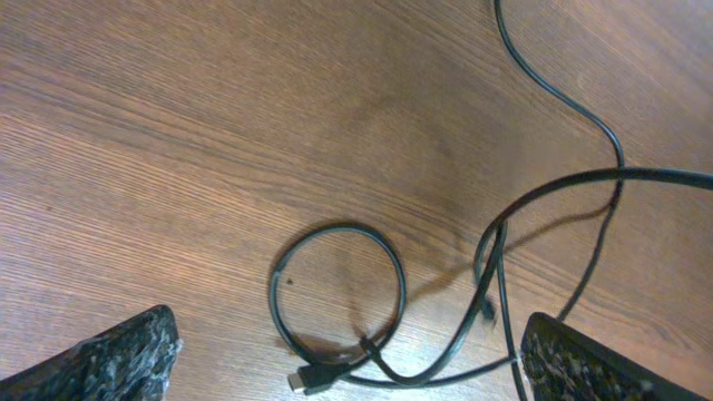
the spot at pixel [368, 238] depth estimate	303 millimeters
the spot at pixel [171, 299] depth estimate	253 millimeters
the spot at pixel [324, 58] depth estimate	279 millimeters
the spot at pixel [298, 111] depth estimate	275 millimeters
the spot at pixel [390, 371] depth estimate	317 millimeters
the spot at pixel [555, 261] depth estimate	382 millimeters
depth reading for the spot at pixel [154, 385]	83 millimeters
